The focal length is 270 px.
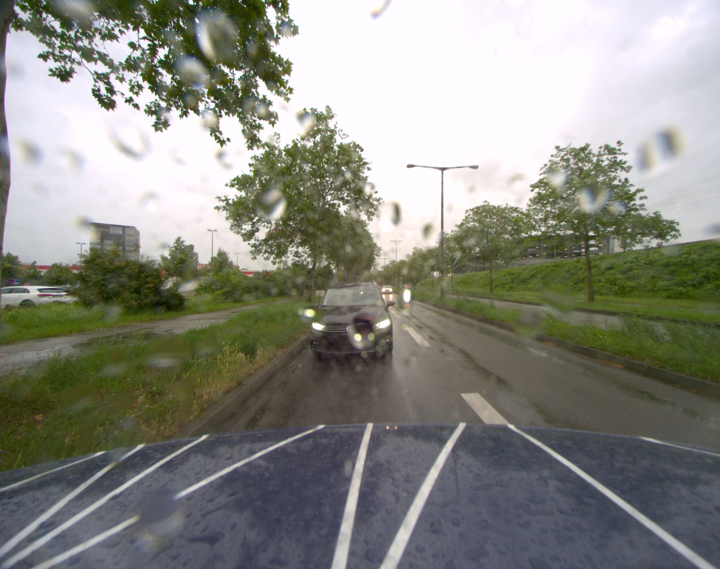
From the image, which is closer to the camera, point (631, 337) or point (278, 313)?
point (631, 337)

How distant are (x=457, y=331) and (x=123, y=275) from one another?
15.3 meters

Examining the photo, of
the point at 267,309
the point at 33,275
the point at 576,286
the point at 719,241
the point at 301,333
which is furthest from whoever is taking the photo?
the point at 33,275

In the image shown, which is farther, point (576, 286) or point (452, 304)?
point (576, 286)

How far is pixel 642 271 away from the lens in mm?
27829

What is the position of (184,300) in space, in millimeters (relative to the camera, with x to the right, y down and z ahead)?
(-10052, 940, 16205)

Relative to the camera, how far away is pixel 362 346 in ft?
17.6

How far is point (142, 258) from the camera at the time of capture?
49.6 feet

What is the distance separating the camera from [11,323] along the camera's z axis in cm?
1012

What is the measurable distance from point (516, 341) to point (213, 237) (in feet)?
189

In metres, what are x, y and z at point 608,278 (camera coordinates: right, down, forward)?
(28.30, -0.62, 30.07)

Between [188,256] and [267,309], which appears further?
[188,256]

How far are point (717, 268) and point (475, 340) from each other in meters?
29.5

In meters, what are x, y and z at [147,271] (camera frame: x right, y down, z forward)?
(-10.79, -0.66, 14.44)

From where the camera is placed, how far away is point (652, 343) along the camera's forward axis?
5.59m

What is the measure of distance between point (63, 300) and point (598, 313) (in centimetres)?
3032

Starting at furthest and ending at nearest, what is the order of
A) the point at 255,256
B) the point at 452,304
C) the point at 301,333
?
the point at 255,256
the point at 452,304
the point at 301,333

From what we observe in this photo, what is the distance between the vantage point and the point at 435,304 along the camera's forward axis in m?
18.3

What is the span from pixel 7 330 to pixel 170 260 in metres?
20.1

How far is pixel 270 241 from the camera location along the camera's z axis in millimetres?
16493

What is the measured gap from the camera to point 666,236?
14707 millimetres

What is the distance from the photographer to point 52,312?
1273 centimetres

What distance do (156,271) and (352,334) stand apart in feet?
46.8
